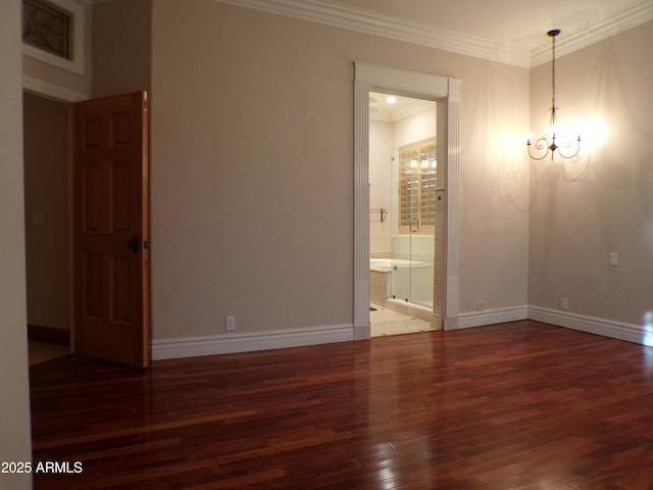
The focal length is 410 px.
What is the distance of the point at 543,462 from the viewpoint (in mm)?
1931

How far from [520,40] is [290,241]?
345cm

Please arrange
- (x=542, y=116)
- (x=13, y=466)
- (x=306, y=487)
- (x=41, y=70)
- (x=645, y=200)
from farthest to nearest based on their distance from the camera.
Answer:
(x=542, y=116)
(x=645, y=200)
(x=41, y=70)
(x=306, y=487)
(x=13, y=466)

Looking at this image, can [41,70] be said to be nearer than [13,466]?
No

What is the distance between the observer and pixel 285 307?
150 inches

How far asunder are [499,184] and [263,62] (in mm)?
3010

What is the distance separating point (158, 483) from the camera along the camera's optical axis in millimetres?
1749

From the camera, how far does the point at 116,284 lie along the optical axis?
3338mm

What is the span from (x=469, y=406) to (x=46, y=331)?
152 inches

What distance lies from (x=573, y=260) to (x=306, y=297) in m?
3.04

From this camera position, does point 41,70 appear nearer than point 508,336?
Yes

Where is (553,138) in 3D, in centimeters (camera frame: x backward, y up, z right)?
(-462, 121, 258)

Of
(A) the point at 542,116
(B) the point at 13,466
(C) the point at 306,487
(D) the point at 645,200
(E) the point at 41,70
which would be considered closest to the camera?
(B) the point at 13,466

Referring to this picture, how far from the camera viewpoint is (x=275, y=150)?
3.74 m

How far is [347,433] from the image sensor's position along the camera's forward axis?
2.20 m

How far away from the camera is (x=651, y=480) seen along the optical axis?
70.4 inches

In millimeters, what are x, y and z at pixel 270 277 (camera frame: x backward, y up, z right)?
(-3744, -295, -511)

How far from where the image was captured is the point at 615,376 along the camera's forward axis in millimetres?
3105

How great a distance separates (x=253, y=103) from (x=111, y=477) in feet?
9.73

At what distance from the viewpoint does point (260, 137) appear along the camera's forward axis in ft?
12.1

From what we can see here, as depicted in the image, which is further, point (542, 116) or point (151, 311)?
point (542, 116)

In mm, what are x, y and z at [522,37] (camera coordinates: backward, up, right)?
(-4473, 2278, 2154)

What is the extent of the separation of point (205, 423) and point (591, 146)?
14.9 ft
